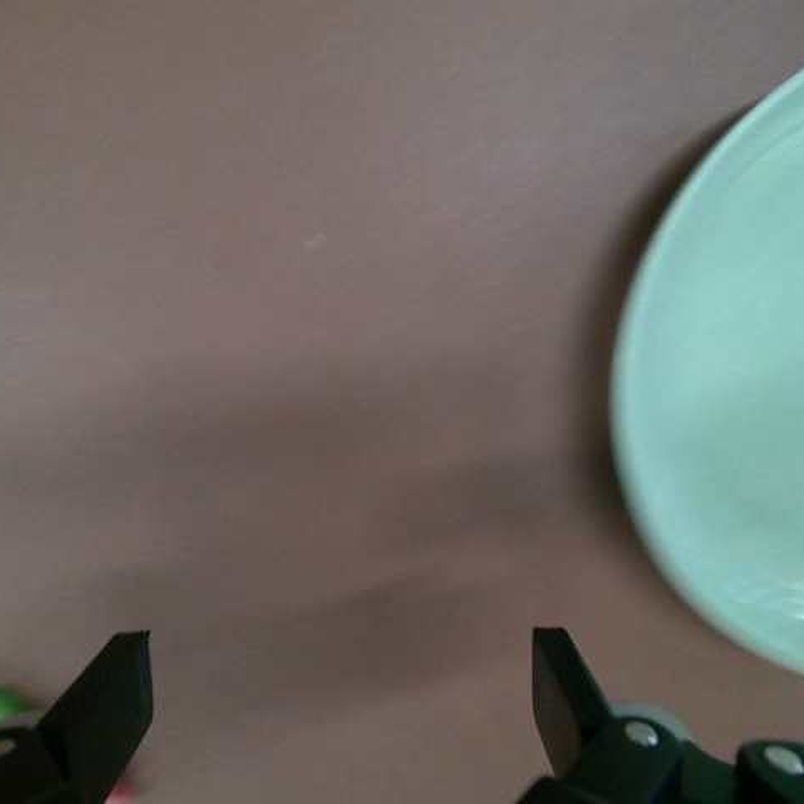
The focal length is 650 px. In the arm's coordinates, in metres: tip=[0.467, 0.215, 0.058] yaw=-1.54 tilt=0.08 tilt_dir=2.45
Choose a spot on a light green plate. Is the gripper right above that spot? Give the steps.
Light green plate: pixel (769, 322)
Spot straight below the gripper: (360, 543)
Gap right in the image ≈ 0.132 m
Gap up in the image ≈ 0.077 m
Image right, in the arm's axes = (cos(yaw), sin(yaw)) = (cos(-1.54), sin(-1.54)) = (0.031, -1.000)
Image up, in the arm's axes = (-sin(yaw), cos(yaw)) = (1.000, 0.031)
Move = gap right × image right + gap up × image up = 0.132 × (0.031, -1.000) + 0.077 × (1.000, 0.031) = (0.081, -0.130) m
Goal = tip + move = (0.467, 0.215) + (0.081, -0.130) = (0.548, 0.085) m
Length of the move = √(0.081² + (-0.130)²) = 0.153 m
Lined up (within 0.02 m)? 0.153 ≥ 0.02, so no
